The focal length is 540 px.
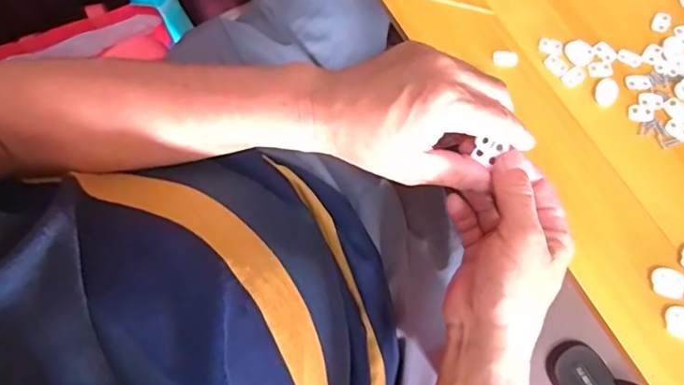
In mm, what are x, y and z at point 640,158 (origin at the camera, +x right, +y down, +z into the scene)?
(230, -26, 399)

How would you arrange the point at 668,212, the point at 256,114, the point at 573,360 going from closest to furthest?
the point at 256,114, the point at 668,212, the point at 573,360

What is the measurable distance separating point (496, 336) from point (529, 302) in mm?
29

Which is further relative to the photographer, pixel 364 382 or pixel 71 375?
pixel 364 382

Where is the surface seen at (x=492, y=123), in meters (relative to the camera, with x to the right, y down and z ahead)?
(0.093, -0.043, 0.325)

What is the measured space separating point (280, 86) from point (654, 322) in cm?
30.2

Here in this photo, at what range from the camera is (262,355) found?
301 millimetres

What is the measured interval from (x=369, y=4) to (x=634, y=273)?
35.9 cm

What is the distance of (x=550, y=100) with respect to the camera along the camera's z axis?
0.420 meters

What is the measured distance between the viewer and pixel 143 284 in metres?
0.286

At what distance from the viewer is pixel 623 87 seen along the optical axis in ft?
1.353

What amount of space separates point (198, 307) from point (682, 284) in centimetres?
32.3

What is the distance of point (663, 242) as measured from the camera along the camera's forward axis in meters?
0.380

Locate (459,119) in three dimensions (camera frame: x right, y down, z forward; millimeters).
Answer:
(71, -44, 315)

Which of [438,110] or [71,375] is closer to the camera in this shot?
[71,375]

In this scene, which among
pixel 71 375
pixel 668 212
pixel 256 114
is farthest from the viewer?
pixel 668 212

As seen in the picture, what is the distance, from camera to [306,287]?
353 millimetres

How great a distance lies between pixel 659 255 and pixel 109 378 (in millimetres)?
356

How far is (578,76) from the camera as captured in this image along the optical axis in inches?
16.49

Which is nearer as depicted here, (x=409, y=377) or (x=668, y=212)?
(x=668, y=212)

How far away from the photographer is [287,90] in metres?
0.338

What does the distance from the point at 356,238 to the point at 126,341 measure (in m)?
0.207

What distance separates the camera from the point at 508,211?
1.058 feet
